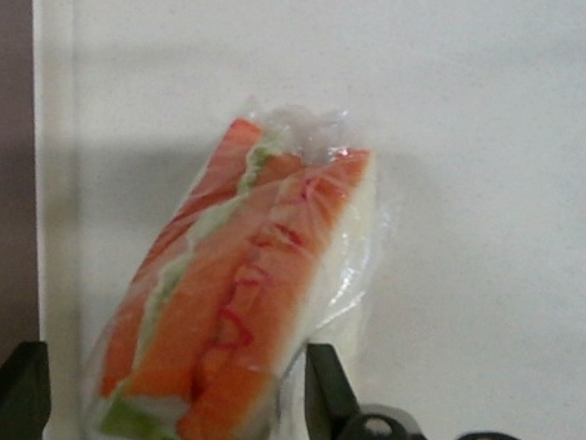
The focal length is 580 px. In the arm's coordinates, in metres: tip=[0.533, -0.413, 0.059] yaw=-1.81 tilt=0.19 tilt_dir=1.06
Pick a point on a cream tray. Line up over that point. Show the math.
Cream tray: pixel (515, 111)
Going straight down, the gripper lands at: (180, 362)
Offset right in the picture: about 0.102 m
Offset up in the picture: about 0.070 m
Picture right, in the arm's axes = (cos(yaw), sin(yaw)) = (cos(-1.81), sin(-1.81)) = (-0.237, -0.972)
Picture up, in the arm's axes = (-sin(yaw), cos(yaw)) = (0.972, -0.237)
Move = offset right * picture right + offset up * picture up = 0.102 * (-0.237, -0.972) + 0.070 * (0.972, -0.237) = (0.044, -0.116) m
Goal = tip + move = (0.533, -0.413) + (0.044, -0.116) = (0.577, -0.529) m
Distance to move = sqrt(0.044^2 + (-0.116)^2) = 0.124 m
Lined up to begin with (within 0.02 m)? 0.124 >= 0.02, so no
